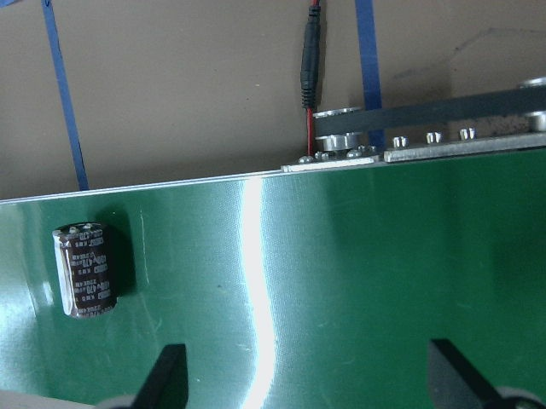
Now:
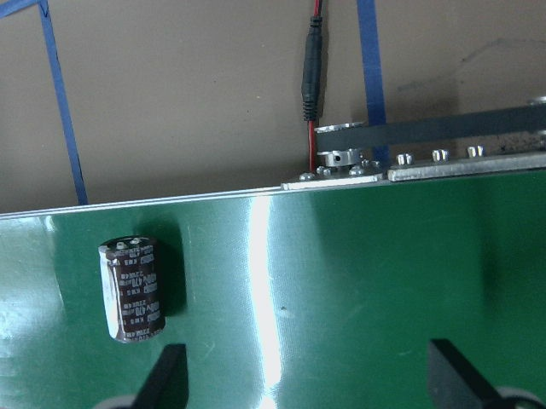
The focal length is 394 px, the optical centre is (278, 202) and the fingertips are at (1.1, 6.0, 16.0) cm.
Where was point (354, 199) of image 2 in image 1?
[351, 180]
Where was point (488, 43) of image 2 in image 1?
[480, 32]
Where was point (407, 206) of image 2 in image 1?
[402, 187]
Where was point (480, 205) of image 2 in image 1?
[471, 185]
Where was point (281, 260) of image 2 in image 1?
[279, 241]
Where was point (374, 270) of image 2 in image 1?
[374, 252]
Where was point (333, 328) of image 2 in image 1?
[331, 315]
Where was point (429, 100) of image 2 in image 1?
[423, 87]
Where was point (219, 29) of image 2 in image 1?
[220, 18]
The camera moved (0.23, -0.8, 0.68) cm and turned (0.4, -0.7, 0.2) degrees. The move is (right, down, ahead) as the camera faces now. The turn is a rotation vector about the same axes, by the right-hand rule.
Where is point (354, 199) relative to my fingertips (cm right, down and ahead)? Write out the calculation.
Match in image 1: (351, 180)
Lens distortion: small
Corrected for the turn = (351, 180) rotated by (-0.4, 0.7, -0.2) degrees = (356, 182)
Disparity in y = 182 - 199 = -17 px
Pixels from centre = 182 - 202 = -20 px
Depth = (focal length · move down - pixels from centre · move ahead) / disparity = (394 · (-0.8) - (-20) · 0.68) / (-17) = (-315.2 - (-13.6)) / (-17) = -301.6 / (-17) = 17.7 cm
Right of the camera = (x - centre x) · depth / focal length = (354 - 278) · 17.7 / 394 = 3.4 cm
Down from the camera = (y - centre y) · depth / focal length = (199 - 202) · 17.7 / 394 = -0.1 cm
Offset = (right, down, depth) - fingertips = (3.4, -0.1, 17.7) - (1.1, 6.0, 16.0) = (2.3, -6.1, 1.7) cm
If I closed now, would that point be between the fingertips? no
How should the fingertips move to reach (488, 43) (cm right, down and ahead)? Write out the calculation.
Match in image 1: (480, 32)
Lens distortion: small
Corrected for the turn = (480, 32) rotated by (-0.4, 0.7, -0.2) degrees = (485, 33)
Disparity in y = 33 - 43 = -10 px
Pixels from centre = 33 - 202 = -169 px
Depth = (focal length · move down - pixels from centre · move ahead) / disparity = (394 · (-0.8) - (-169) · 0.68) / (-10) = (-315.2 - (-114.92)) / (-10) = -200.28 / (-10) = 20.0 cm
Right of the camera = (x - centre x) · depth / focal length = (488 - 278) · 20.0 / 394 = 10.7 cm
Down from the camera = (y - centre y) · depth / focal length = (43 - 202) · 20.0 / 394 = -8.1 cm
Offset = (right, down, depth) - fingertips = (10.7, -8.1, 20.0) - (1.1, 6.0, 16.0) = (9.6, -14.1, 4.0) cm
If I closed now, would that point be between the fingertips? no
